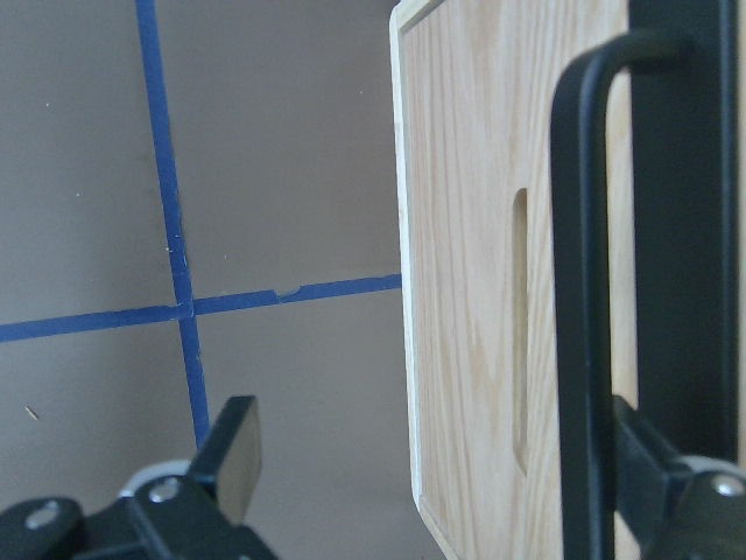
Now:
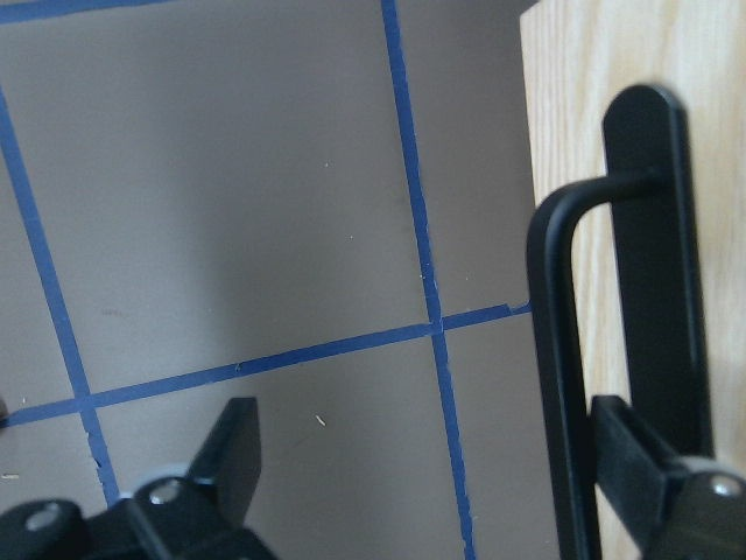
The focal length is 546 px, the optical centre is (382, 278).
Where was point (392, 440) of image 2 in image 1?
[125, 440]
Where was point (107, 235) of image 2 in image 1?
out of view
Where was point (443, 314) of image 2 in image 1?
[194, 296]
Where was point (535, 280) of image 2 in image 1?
moved
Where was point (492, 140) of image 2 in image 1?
[259, 101]
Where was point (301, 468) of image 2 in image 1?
[4, 471]
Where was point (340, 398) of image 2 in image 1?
[59, 388]
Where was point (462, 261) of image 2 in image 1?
[219, 237]
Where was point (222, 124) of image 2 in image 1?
out of view
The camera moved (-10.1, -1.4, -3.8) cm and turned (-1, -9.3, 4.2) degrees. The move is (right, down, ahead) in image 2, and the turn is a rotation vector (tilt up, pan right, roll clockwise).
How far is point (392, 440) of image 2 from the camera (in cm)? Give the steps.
In image 1: (125, 440)
Lens distortion: small
Without the rotation = (125, 440) rotated by (1, 9.3, -4.2) degrees = (238, 435)
Shift in x = 238 − 392 = -154 px
Pixels from centre = 238 − 382 = -144 px
Depth = (focal length × move right − pixels from centre × move ahead) ÷ shift = (546 × (-10.1) − (-144) × (-3.8)) ÷ (-154) = (-5514.6 − 547.2) ÷ (-154) = -6061.8 ÷ (-154) = 39.4 cm
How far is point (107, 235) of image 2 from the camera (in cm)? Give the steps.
In image 1: out of view, so can't triangulate
Estimated depth ≈ 34.4 cm
